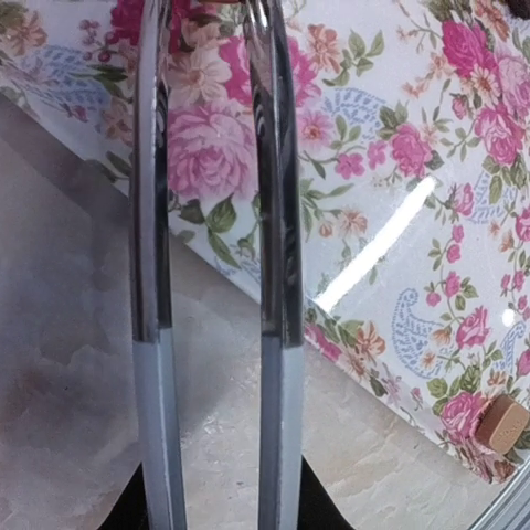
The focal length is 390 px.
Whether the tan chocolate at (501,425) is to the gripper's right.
yes
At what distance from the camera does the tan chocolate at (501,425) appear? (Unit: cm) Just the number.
13.3
